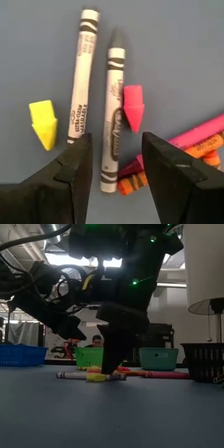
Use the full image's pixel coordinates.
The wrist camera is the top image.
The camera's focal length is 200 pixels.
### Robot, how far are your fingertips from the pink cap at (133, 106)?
Distance is 23 millimetres.

